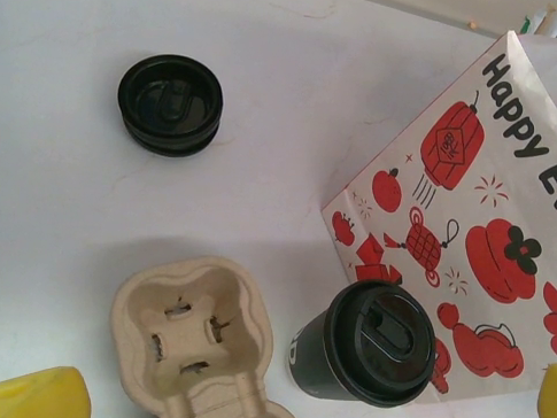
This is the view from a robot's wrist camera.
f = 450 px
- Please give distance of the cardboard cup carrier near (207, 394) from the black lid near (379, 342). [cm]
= 12.1
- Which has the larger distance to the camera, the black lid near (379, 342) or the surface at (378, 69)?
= surface at (378, 69)
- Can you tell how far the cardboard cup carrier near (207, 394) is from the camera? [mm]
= 303
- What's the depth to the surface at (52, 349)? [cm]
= 33.1
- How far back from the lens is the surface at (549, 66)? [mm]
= 269
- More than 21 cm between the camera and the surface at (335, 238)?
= Yes
